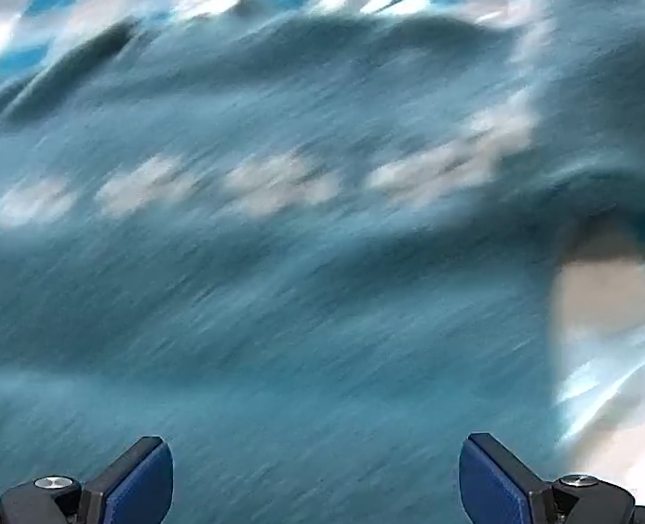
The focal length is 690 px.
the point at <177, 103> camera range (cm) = 39.7
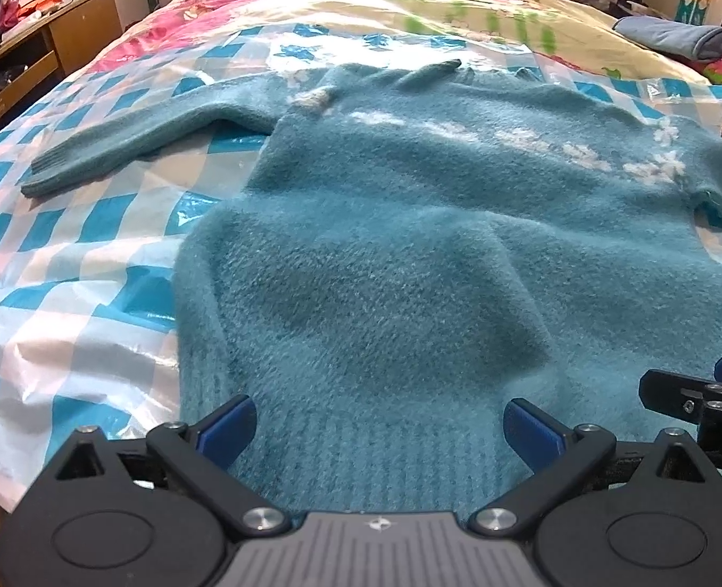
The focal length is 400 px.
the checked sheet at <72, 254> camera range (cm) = 25.8
